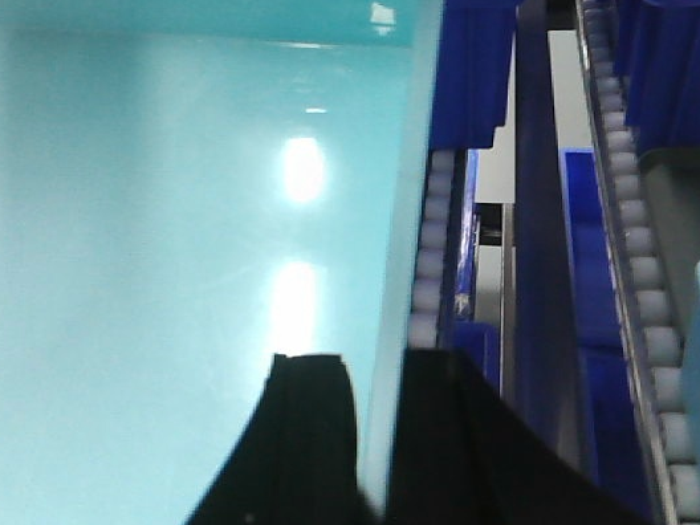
### Tell which is farther away: point (647, 244) or point (28, 106).
point (647, 244)

### Calculate the distance from point (28, 106) to point (647, 244). [mm]
They're about 425 mm apart.

### If I'm looking through this camera, how far away is point (442, 261) in mm?
Roughly 538 mm.

### Depth of point (367, 21) from the viewer in mm?
235 mm.

### Looking at this photo, what's the depth of point (374, 4) in mm?
Close to 233 mm.

### Next: point (382, 523) or point (468, 381), which is closer to the camera?
That would be point (382, 523).

